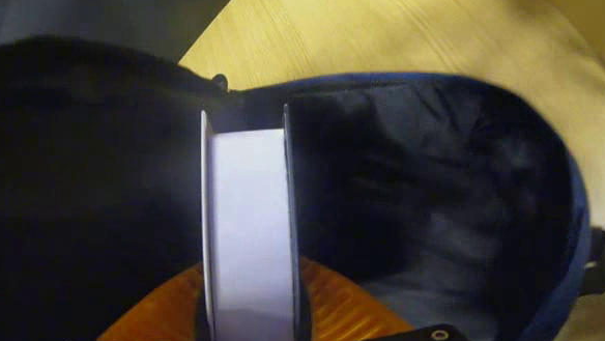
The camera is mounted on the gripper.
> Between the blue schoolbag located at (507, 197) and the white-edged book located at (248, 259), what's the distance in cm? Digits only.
20.1
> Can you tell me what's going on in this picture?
A thick, book-like object with a pale page edge and thin covers is held upright between orange, ribbed gripper fingers. Behind it is a dark bag with blue edging, its lining showing. The view is from close above, and the picture is a bit blurry.
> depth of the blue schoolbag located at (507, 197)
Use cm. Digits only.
21.9
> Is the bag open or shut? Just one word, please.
Open
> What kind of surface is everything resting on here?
It's a light, yellowish surface with a wood grain.
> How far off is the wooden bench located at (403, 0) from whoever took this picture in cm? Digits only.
28.2
